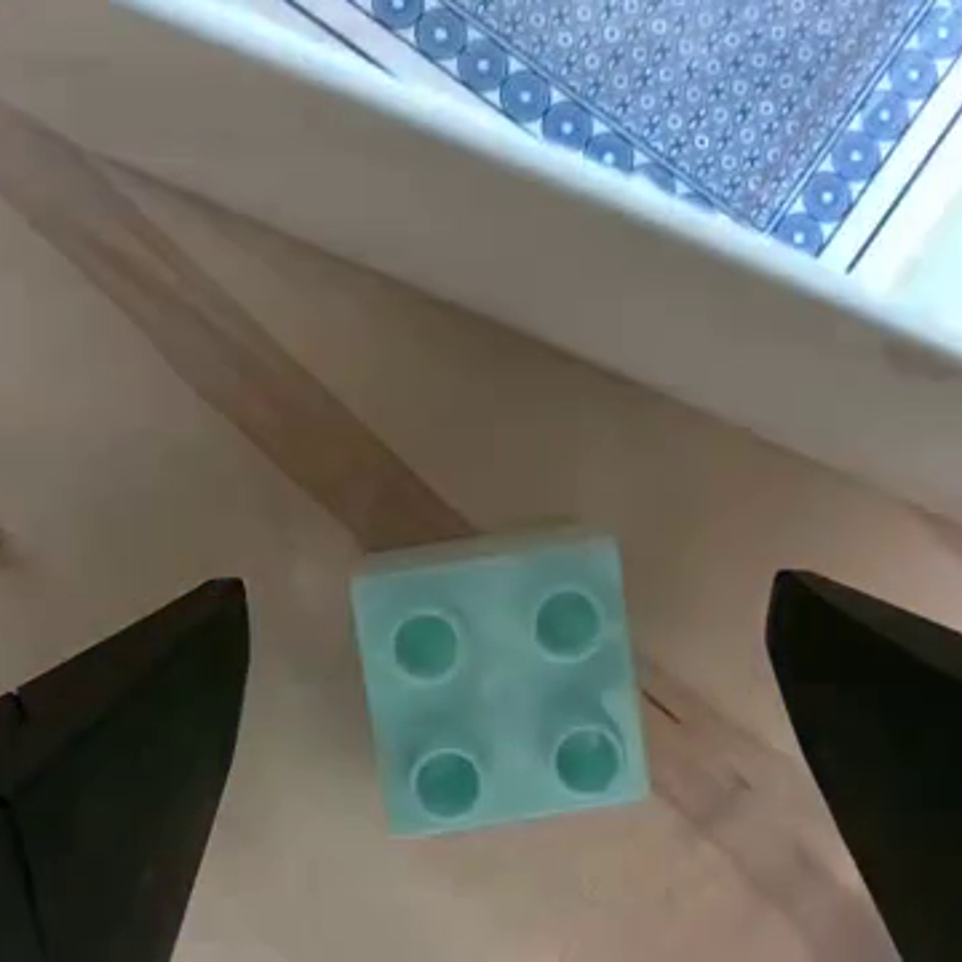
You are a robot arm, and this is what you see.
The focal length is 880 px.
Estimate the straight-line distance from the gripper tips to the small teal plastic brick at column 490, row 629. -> roughly 0.010m
